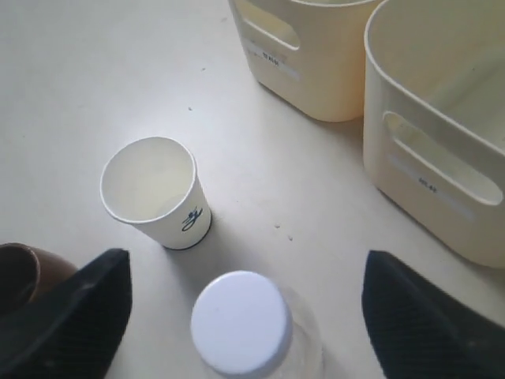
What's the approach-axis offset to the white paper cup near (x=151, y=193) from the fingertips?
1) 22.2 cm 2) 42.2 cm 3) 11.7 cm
1
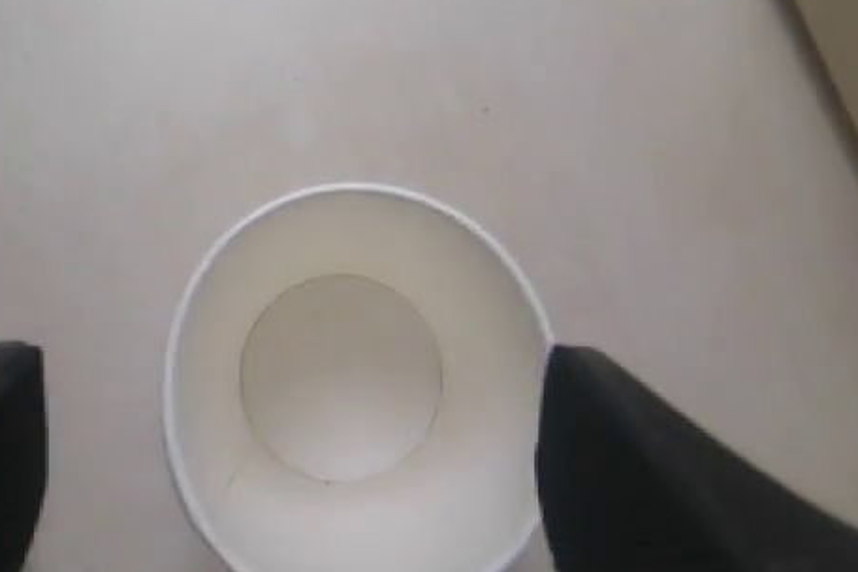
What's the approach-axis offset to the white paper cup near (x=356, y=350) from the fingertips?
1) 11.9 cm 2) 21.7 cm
1
